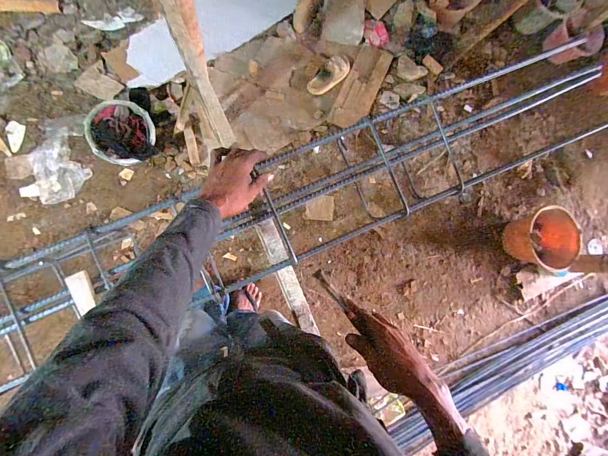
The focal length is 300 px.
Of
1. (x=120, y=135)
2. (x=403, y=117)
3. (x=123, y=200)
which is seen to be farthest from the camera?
(x=403, y=117)

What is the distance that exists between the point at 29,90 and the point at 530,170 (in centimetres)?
229.1

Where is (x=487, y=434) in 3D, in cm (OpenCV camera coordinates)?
(81.6, 91.7, 135.0)

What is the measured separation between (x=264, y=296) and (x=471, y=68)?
58.31 inches

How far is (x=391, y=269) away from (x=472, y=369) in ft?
1.889

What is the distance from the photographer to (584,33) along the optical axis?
1540 mm

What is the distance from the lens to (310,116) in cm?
138.7

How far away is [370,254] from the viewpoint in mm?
1355

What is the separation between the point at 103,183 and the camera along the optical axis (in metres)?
1.287

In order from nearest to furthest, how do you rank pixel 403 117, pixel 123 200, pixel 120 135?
pixel 120 135 < pixel 123 200 < pixel 403 117

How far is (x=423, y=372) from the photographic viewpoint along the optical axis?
1.352 feet

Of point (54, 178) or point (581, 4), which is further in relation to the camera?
point (581, 4)

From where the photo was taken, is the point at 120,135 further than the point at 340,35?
No

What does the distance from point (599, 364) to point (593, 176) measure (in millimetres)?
937

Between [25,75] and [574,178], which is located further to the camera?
[574,178]

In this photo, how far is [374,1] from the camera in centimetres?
149.4

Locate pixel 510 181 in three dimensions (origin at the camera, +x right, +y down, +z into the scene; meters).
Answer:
(0.975, -0.220, 1.436)

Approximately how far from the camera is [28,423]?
20.8cm

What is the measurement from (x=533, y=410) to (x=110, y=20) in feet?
8.639

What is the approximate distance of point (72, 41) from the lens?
1.304 m

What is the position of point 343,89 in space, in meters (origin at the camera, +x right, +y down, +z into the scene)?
(0.185, -0.650, 1.423)

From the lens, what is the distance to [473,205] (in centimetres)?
141.3

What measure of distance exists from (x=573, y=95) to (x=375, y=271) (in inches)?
54.41
